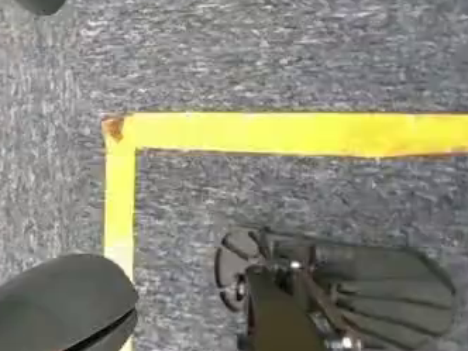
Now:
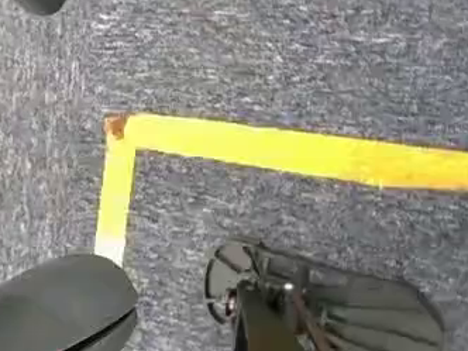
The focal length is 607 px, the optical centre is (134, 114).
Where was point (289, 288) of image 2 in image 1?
[296, 266]
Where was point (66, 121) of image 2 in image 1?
[65, 129]
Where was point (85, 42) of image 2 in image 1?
[76, 50]
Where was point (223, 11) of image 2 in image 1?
[207, 5]
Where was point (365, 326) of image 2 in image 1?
[376, 297]
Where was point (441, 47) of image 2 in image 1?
[421, 13]
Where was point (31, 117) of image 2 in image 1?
[31, 130]
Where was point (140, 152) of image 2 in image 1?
[140, 152]
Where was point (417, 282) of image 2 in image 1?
[423, 248]
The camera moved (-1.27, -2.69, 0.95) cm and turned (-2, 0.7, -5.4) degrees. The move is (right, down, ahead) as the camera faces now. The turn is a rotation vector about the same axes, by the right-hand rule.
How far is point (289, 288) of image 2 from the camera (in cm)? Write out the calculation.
Match in image 1: (296, 266)
Lens distortion: small
Corrected for the turn = (296, 266) rotated by (2, -0.7, 5.4) degrees = (273, 257)
Disparity in y = 257 − 288 = -31 px
Pixels from centre = 257 − 114 = 143 px
Depth = (focal length × move down − pixels from centre × move ahead) ÷ disparity = (607 × (-2.69) − 143 × 0.95) ÷ (-31) = (-1632.83 − 135.85) ÷ (-31) = -1768.68 ÷ (-31) = 57.1 cm
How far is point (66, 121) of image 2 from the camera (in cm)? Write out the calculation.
Match in image 1: (65, 129)
Lens distortion: small
Corrected for the turn = (65, 129) rotated by (2, -0.7, 5.4) degrees = (57, 101)
Disparity in y = 101 − 121 = -20 px
Pixels from centre = 101 − 114 = -13 px
Depth = (focal length × move down − pixels from centre × move ahead) ÷ disparity = (607 × (-2.69) − (-13) × 0.95) ÷ (-20) = (-1632.83 − (-12.35)) ÷ (-20) = -1620.48 ÷ (-20) = 81.0 cm
